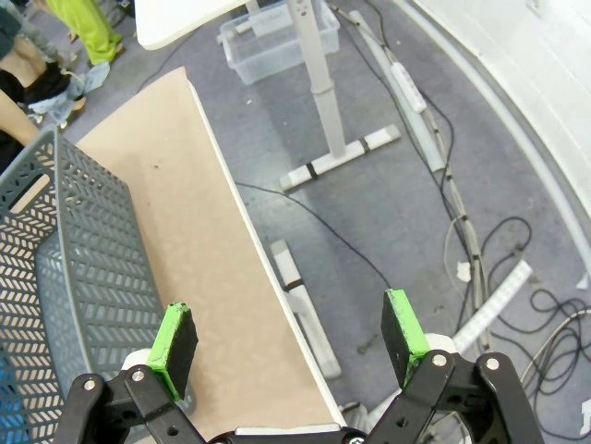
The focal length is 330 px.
Prompt: Okay, how far behind pixel <70, 224> does pixel <274, 334> sit?
Response: The depth of pixel <274, 334> exceeds that of pixel <70, 224> by 5.5 cm.

